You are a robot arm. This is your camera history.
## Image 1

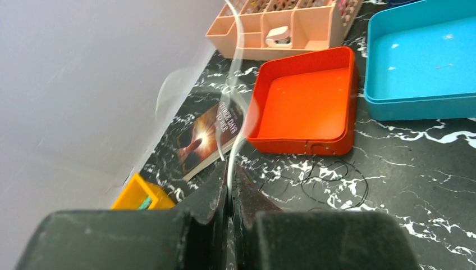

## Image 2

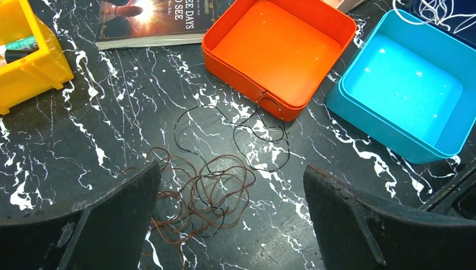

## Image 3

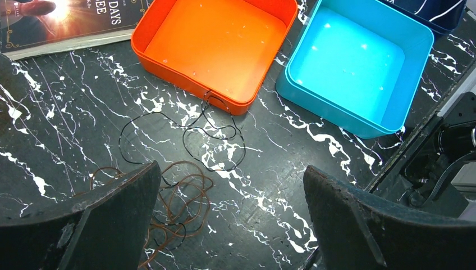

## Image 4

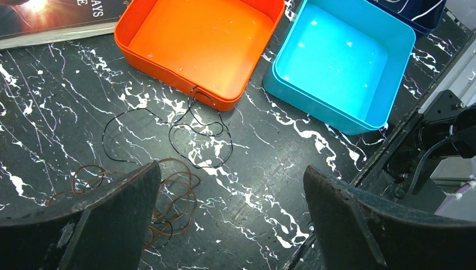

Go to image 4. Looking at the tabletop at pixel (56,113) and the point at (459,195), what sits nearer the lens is the tabletop at pixel (56,113).
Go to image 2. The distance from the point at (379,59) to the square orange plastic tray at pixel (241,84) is 10 inches.
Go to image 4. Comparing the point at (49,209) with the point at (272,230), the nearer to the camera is the point at (49,209).
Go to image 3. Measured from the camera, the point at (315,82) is 15 inches away.
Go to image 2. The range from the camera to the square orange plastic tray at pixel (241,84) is 15 inches.
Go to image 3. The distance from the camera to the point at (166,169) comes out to 14 inches.
